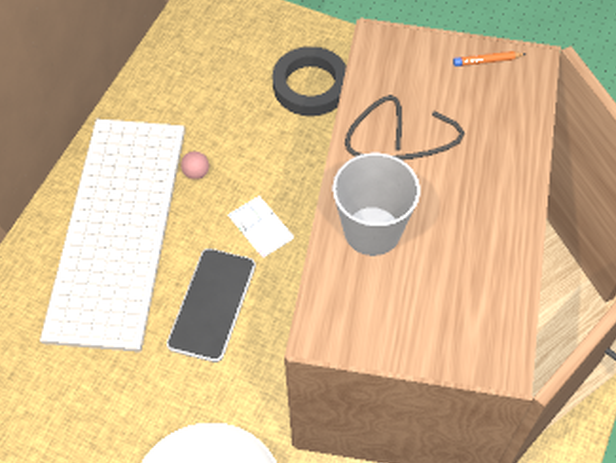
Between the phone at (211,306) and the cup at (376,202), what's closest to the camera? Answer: The cup
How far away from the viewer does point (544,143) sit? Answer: About 1.0 meters
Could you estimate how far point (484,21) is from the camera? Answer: About 2.7 meters
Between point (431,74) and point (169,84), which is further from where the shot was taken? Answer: Point (169,84)
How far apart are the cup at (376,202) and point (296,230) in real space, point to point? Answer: About 0.3 meters
